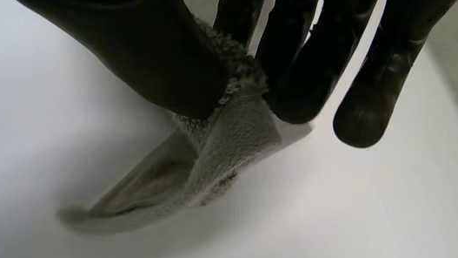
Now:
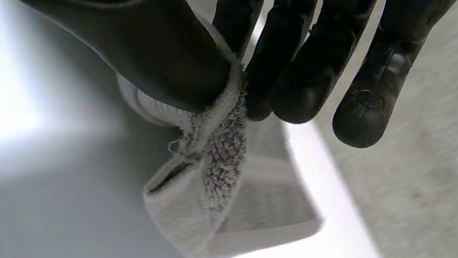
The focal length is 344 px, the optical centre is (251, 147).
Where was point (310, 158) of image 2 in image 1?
[429, 89]
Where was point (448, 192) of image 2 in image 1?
out of view
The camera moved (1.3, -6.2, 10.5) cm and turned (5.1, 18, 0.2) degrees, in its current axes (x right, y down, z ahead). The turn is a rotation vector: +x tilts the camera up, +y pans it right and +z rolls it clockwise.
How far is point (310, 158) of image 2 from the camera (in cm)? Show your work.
Match in image 1: (429, 89)
Lens distortion: small
Corrected for the turn = (429, 89) rotated by (-5.1, -18, -0.2) degrees = (306, 124)
Shift in y = 124 - 158 = -34 px
Pixels from centre = 124 - 147 = -23 px
Depth = (focal length × move down - pixels from centre × move ahead) / shift = (344 × (-6.2) - (-23) × 10.5) / (-34) = (-2132.8 - (-241.5)) / (-34) = -1891.3 / (-34) = 55.6 cm
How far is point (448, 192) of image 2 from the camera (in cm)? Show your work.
Match in image 1: out of view, so can't triangulate
Depth by eye ≈ 56.3 cm
